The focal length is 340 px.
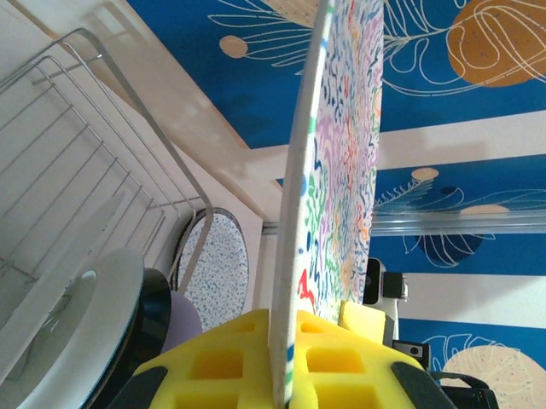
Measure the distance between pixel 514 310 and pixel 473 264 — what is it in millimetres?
122

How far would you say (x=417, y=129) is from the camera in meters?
0.534

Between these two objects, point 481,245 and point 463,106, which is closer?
point 463,106

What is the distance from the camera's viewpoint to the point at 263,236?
3.347 ft

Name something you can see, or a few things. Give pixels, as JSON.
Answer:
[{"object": "plate", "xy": [342, 171]}]

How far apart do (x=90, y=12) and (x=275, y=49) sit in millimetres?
225

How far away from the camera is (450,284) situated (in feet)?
2.611

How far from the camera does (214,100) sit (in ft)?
1.730

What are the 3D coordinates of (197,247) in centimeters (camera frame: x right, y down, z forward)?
(-11.6, 6.6, 51.1)

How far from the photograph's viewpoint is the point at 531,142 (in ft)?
1.748

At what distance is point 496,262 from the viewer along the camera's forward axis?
2.545 ft

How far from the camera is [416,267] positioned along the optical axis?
33.02 inches

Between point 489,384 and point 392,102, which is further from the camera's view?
point 489,384

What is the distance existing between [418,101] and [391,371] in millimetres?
490

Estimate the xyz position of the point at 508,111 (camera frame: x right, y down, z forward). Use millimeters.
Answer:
(334, -132, 472)

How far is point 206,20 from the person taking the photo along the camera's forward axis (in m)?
0.392

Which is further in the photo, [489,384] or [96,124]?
[489,384]

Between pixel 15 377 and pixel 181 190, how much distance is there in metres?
0.389
